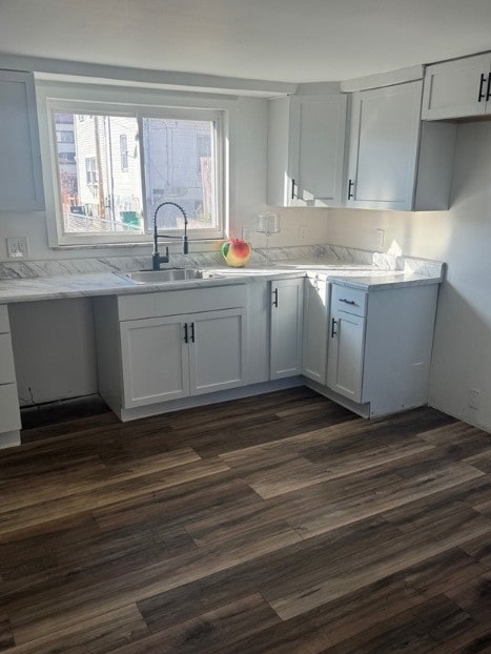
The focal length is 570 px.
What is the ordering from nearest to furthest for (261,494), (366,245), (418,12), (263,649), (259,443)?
(263,649) < (418,12) < (261,494) < (259,443) < (366,245)

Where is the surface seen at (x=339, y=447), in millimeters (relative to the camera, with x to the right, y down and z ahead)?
(551, 710, 3304)

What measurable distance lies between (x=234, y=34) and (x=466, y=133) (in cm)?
161

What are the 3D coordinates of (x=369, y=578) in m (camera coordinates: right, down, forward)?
(0.49, 0.99, 2.19)

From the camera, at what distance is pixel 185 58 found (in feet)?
10.4

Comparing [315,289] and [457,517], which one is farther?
[315,289]

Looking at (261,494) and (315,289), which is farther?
(315,289)

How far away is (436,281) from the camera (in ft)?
12.0

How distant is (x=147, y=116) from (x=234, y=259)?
1.14 meters

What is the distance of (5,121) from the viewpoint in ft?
10.5

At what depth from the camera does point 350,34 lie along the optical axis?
2.59 meters

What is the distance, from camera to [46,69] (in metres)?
3.25

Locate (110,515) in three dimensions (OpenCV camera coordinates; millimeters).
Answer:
(-629, 883, 2626)

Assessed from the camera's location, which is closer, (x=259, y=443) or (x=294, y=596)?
(x=294, y=596)

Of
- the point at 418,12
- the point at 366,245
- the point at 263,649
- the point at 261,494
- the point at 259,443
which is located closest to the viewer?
the point at 263,649

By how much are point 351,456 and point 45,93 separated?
113 inches

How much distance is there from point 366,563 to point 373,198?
2.39 metres

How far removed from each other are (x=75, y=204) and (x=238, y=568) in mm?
2634

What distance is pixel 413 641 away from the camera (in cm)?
188

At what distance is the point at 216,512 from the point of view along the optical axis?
8.68ft

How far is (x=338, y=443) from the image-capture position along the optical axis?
3358 millimetres

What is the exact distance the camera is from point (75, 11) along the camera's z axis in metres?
2.30

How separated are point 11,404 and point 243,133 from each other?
2.52 meters
